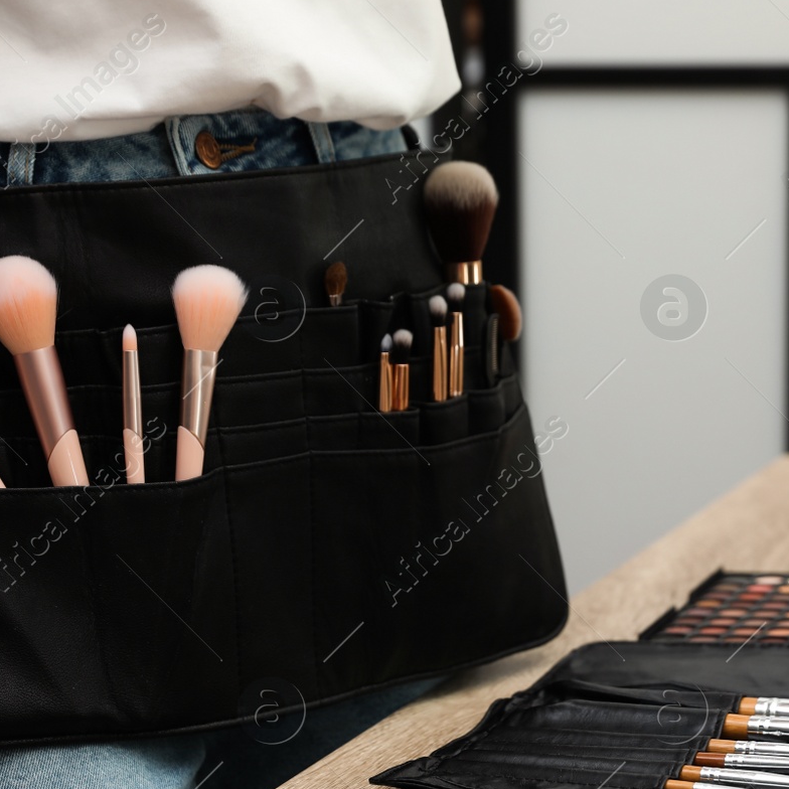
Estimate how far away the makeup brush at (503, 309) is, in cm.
98.3
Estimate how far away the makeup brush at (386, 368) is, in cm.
88.2
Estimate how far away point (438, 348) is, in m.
0.91
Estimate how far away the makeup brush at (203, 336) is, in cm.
79.4
